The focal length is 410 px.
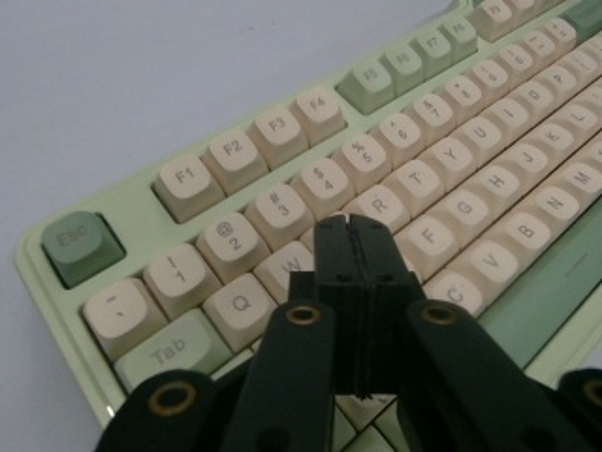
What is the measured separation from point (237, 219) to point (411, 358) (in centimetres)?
7.8

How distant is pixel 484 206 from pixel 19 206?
0.609 feet

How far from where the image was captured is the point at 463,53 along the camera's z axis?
0.612 ft

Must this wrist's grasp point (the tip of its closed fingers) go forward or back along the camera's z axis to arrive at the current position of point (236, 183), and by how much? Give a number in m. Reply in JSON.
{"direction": "forward", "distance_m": 0.029}

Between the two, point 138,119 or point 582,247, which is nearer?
point 582,247

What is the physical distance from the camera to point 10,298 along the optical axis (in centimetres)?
15.1

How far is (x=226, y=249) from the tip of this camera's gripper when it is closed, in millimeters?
35

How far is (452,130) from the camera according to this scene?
165 mm

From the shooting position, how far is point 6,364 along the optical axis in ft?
0.453

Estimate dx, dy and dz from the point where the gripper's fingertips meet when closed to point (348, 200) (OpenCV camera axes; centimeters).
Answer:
(0.6, -1.7, 3.0)

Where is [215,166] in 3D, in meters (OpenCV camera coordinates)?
(-0.029, -0.020, 0.140)

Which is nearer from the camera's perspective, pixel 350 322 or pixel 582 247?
pixel 350 322

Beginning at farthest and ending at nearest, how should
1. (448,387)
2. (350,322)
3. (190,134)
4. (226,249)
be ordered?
(190,134) → (226,249) → (350,322) → (448,387)

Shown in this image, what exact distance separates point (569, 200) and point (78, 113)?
22.0 cm

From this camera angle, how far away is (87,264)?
0.121m

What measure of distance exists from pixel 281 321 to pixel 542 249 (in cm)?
10.9

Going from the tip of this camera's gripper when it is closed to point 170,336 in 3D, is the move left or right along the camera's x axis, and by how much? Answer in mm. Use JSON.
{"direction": "left", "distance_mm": 47}

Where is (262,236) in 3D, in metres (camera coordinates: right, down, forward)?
(-0.013, 0.003, 0.133)

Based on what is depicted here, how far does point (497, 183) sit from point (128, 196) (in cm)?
13.1

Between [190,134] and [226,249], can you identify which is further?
[190,134]

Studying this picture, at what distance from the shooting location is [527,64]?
0.181m

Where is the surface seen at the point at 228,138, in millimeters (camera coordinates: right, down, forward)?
(-25, -31, 143)

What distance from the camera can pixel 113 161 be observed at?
187 millimetres

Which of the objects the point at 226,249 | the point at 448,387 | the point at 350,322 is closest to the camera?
the point at 448,387

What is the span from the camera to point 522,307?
4.88 inches

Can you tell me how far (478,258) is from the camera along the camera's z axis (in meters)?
0.131

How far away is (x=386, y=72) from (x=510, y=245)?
8.4 cm
